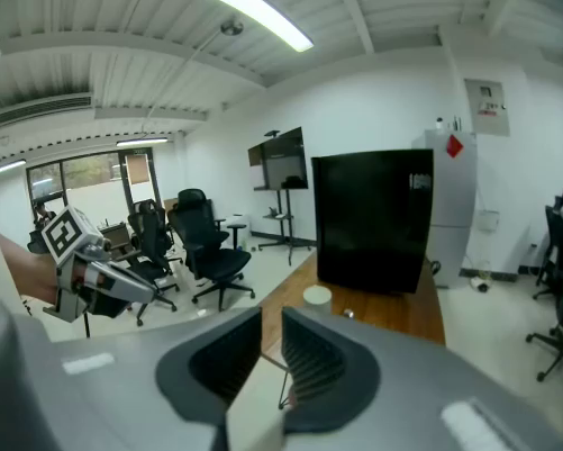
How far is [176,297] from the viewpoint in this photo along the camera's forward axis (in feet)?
5.377

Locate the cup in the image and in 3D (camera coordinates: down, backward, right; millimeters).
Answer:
(317,296), at (203, -461, 105)

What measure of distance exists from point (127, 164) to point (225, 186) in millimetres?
2971

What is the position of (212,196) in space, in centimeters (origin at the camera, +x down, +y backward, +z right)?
(-72.2, -389.4, -166.8)

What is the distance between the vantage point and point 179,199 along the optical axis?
1.399 meters

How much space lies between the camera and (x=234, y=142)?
303.7 centimetres

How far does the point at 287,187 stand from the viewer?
2171 mm

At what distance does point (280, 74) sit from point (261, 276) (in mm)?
3007

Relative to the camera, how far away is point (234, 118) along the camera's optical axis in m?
2.884

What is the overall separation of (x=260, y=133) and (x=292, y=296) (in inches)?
109.24

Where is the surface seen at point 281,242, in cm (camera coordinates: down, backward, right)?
(28.3, -282.1, 0.2)

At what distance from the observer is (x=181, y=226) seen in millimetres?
1485

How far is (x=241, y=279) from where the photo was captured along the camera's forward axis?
1.969m

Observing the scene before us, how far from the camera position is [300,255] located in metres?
2.419

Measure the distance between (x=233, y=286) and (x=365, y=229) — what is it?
1518 millimetres

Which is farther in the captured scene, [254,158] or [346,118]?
[254,158]

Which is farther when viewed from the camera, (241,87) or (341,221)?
(241,87)

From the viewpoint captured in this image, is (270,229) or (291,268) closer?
(291,268)
